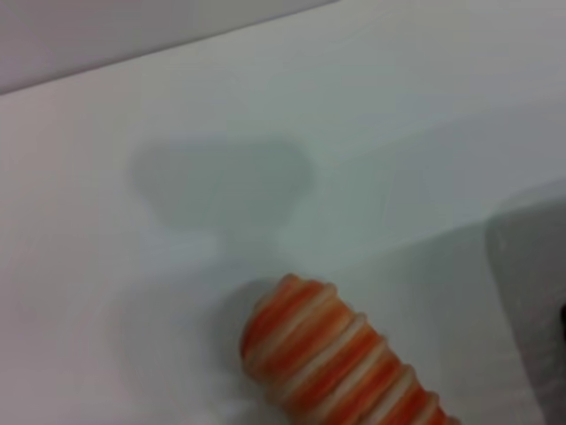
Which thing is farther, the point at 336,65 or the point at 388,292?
the point at 336,65

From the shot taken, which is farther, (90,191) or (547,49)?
(547,49)

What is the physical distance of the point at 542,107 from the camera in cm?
34.4

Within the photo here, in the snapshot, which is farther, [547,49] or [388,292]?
[547,49]

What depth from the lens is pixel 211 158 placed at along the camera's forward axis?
0.32m

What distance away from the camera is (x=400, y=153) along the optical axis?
0.33 metres

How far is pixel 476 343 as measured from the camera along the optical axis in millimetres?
295

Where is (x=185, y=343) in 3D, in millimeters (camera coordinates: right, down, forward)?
(-49, 69, 288)

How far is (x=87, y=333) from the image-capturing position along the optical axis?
0.29 meters

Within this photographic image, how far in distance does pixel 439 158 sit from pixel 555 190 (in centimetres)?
7.1

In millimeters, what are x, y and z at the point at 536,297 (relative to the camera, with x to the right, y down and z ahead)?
(145, 46, 305)

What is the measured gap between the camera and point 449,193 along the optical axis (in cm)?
32.3

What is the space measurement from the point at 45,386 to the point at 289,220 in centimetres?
15.5

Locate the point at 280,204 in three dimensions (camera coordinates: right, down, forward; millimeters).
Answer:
(2, -6, 316)

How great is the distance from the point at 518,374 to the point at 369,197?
124mm

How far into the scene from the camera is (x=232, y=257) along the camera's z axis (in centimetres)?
30.5

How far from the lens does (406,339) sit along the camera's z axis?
0.964 feet

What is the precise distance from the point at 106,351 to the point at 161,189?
0.09 metres

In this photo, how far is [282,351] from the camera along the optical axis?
0.24 meters

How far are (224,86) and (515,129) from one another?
183mm

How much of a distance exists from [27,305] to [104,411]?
0.07 meters
